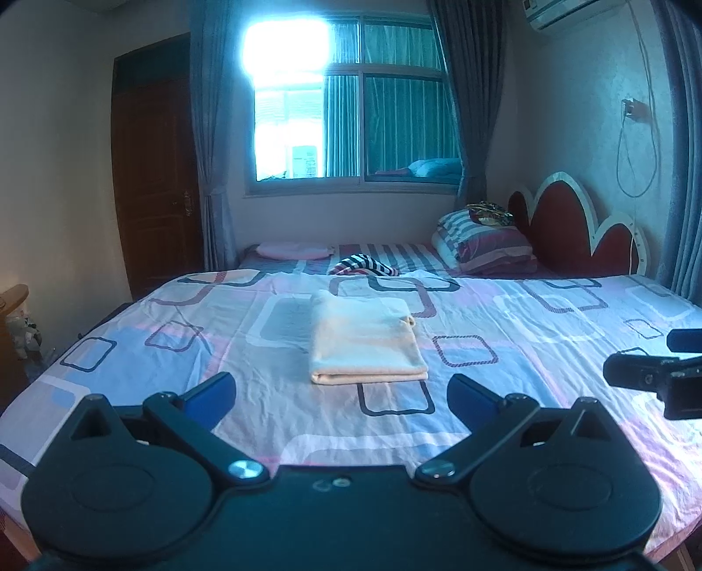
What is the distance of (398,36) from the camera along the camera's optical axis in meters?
1.878

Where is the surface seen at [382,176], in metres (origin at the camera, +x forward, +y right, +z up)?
(2.359, 0.303, 0.925)

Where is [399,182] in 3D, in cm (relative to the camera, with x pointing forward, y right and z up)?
(228.3, 41.3, 84.6)

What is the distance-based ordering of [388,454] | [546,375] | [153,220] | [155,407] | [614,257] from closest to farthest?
[155,407] → [388,454] → [546,375] → [614,257] → [153,220]

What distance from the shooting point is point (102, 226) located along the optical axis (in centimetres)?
213.2

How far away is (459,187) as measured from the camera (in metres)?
2.234

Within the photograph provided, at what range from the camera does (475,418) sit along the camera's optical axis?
111mm

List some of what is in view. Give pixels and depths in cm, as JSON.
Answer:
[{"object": "cream garment", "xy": [367, 338], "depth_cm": 56.1}, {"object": "patterned bedsheet", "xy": [549, 316], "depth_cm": 68.0}, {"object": "pink cloth", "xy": [292, 251], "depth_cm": 212.6}, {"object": "striped black-and-white garment", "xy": [364, 265], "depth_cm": 139.6}, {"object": "red headboard", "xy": [579, 233], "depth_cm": 141.1}]

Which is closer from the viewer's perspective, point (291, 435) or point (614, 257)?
point (291, 435)

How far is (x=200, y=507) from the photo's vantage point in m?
0.047

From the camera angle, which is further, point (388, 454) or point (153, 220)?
point (153, 220)

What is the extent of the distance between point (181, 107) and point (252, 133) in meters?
0.622

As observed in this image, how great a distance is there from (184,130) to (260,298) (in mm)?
2022

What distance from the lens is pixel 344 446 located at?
367 millimetres

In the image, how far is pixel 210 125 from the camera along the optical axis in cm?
191.9

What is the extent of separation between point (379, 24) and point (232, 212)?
6.201ft

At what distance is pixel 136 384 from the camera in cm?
43.1

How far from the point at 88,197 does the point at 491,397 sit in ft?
9.475
